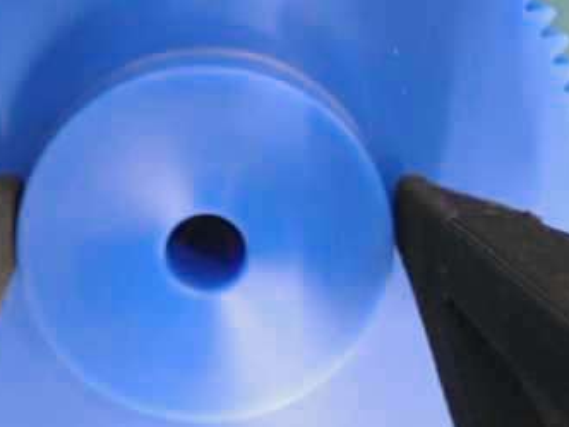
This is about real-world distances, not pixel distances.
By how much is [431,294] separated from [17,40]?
0.230 ft

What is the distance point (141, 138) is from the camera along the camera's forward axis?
0.149 m

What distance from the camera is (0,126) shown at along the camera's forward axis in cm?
16.2

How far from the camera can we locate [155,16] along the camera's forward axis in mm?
158

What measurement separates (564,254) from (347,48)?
5.4cm

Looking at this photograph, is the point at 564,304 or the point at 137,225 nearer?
the point at 564,304

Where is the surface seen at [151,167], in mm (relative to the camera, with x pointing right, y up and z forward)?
(-18, 6, 151)

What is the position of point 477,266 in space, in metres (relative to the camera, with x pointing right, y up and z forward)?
(0.022, -0.006, 0.127)

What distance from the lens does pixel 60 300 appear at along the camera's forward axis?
0.156 m

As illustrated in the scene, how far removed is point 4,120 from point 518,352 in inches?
3.35

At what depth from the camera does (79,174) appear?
0.151 metres

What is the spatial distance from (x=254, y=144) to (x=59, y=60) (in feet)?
0.109

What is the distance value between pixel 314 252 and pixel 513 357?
1.75 inches

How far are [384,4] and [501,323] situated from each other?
60 millimetres

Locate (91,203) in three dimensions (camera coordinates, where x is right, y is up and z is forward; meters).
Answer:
(-0.027, 0.001, 0.152)

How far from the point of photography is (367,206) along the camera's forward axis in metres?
0.157

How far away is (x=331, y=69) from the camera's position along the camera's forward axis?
0.164 meters

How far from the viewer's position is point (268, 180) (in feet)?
0.502

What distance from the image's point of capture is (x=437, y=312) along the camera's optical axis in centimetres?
14.7

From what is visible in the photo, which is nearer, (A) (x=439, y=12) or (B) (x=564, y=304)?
(B) (x=564, y=304)
